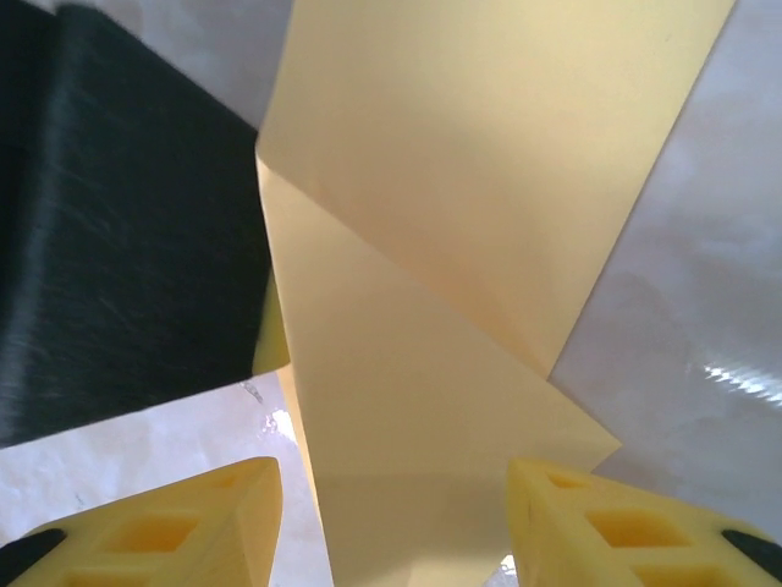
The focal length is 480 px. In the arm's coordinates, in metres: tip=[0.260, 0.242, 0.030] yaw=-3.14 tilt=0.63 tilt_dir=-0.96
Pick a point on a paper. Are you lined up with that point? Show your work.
Paper: at (464, 159)
Spot straight below the gripper: (433, 449)
Error right in the picture ≈ 0.009 m
Error up in the picture ≈ 0.069 m
Picture right, in the arm's axes = (cos(yaw), sin(yaw)) = (cos(-3.14), sin(-3.14)) = (-1.000, -0.002)
Picture up, in the arm's axes = (-sin(yaw), cos(yaw)) = (0.002, -1.000)
Move = error right × picture right + error up × picture up = 0.009 × (-1.000, -0.002) + 0.069 × (0.002, -1.000) = (-0.009, -0.069) m
Target = tip + move = (0.260, 0.242) + (-0.009, -0.069) = (0.251, 0.173) m
Distance to move = √((-0.009)² + (-0.069)²) = 0.070 m
Lined up (within 0.02 m)? 0.070 ≥ 0.02, so no
